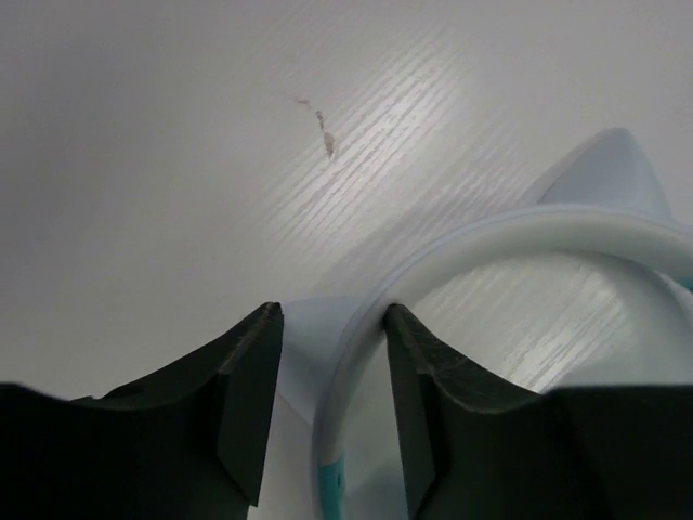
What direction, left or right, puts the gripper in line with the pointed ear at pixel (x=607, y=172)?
right
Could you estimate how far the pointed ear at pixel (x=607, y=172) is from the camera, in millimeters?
163 mm
